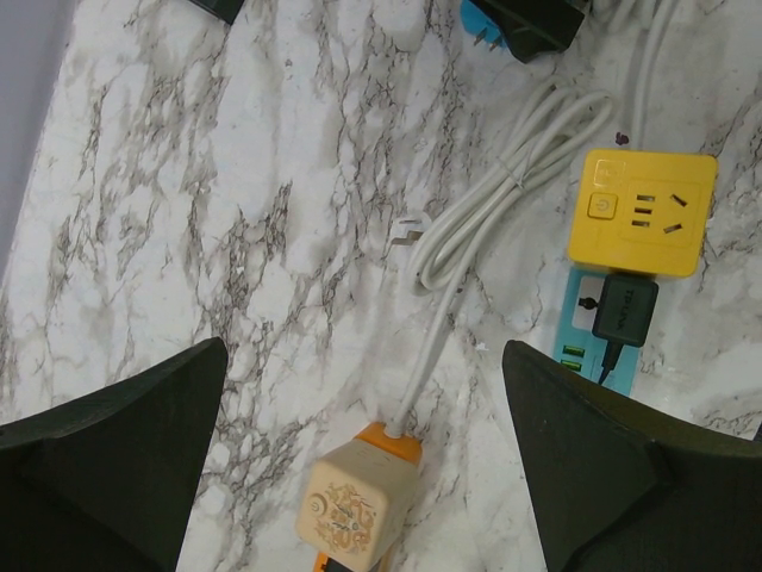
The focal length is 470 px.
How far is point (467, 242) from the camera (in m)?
0.317
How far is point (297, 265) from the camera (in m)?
0.401
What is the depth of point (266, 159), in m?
0.411
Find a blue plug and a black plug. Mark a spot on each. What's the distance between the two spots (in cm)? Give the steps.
Blue plug: at (478, 23), depth ≈ 33.1 cm
Black plug: at (628, 297), depth ≈ 24.1 cm
Gap across the image ≈ 20.4 cm
Depth gap = 33.1 − 24.1 = 9.0 cm
Total distance = √(gap across the image² + depth gap²) = √(20.4² + 9.0²) = 22.3 cm
